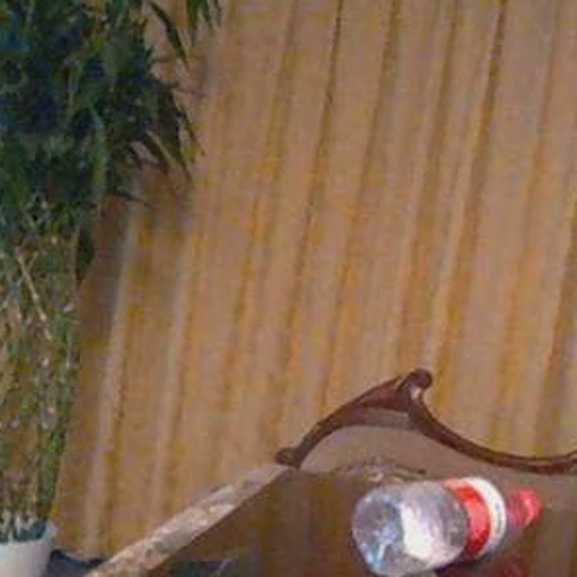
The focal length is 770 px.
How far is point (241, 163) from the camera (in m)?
2.515
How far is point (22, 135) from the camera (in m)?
1.749
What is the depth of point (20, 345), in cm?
191.4
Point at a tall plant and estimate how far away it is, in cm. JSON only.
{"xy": [40, 51], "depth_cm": 173.9}
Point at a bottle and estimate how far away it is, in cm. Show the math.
Location: (415, 529)
Opposite edges: (437, 482), (457, 560)
Size in the image = sqrt((457 - 437)^2 + (560 - 482)^2) = 81 px
Physical size: about 5.9 cm
Depth = focal length * physical size / size in the image = 770 * 5.9 / 81 = 56.1 cm
